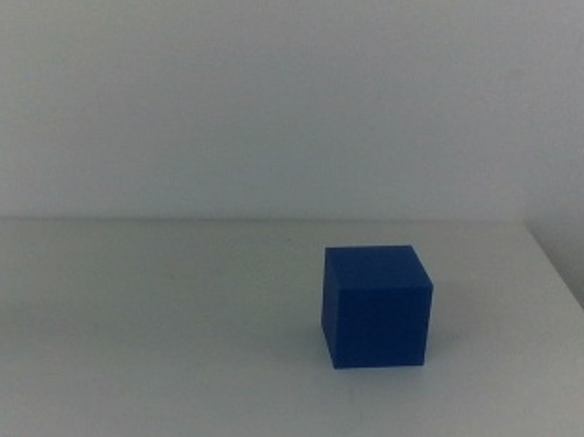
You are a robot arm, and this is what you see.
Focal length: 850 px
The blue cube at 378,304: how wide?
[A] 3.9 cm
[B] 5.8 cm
B
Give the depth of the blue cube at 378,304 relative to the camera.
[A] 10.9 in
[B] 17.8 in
B
